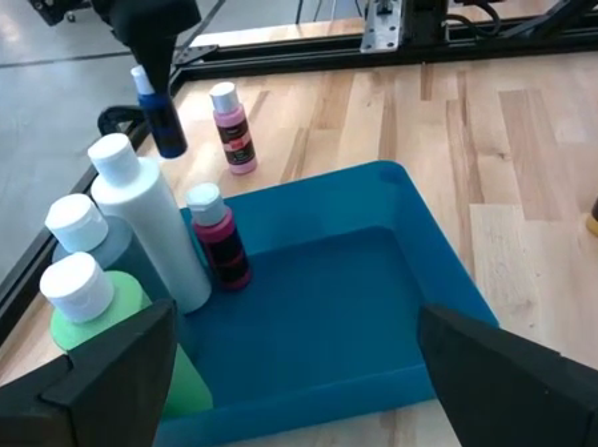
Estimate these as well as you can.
To place a caption next to the small blue bottle seen at <156, 101> inside the gap between the small blue bottle seen at <156, 101> and the gripper, should it sit to the right or left of the small blue bottle seen at <156, 101>?
right
A hand reaching in from which edge of the photo is more likely to knock the green bottle seen at <93, 297>, left or right?
left
Compared with panning left, does panning the camera right carry less or more chance of the small blue bottle seen at <156, 101> blocking the middle of the view?
less
